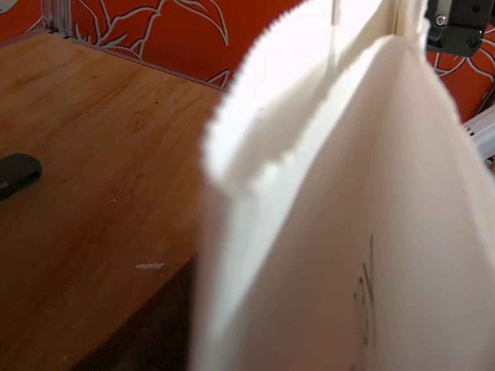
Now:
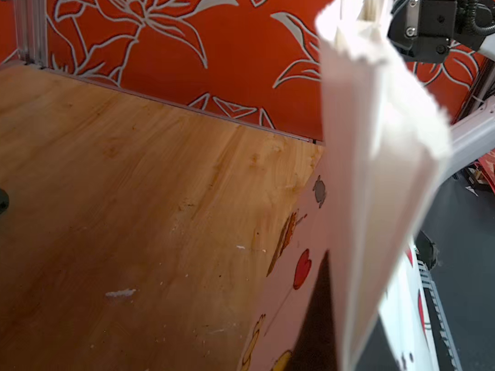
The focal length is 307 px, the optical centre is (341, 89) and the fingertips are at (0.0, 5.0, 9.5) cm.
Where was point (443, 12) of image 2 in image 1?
[479, 0]
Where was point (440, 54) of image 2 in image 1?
[470, 47]
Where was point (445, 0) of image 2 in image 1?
out of view
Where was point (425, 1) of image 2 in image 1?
out of view
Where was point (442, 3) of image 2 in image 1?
out of view
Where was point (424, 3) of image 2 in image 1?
out of view
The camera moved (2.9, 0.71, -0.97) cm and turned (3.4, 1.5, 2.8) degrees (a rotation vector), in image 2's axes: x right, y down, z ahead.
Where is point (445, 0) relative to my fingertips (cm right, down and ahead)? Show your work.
Match in image 1: out of view, so can't triangulate
Depth by eye ~ 26.0 cm
Right of the camera ~ 8.8 cm
Down from the camera ~ -7.1 cm
Offset = (right, down, depth) - fingertips = (8.8, -7.1, 26.0) - (0.0, 5.0, 9.5) = (8.8, -12.1, 16.5) cm
Between the fingers? no
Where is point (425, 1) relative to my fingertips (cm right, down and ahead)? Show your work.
Match in image 1: out of view, so can't triangulate
Depth by eye ~ 25.5 cm
Right of the camera ~ 6.9 cm
Down from the camera ~ -6.9 cm
Offset = (right, down, depth) - fingertips = (6.9, -6.9, 25.5) - (0.0, 5.0, 9.5) = (6.9, -11.9, 16.0) cm
Between the fingers? no
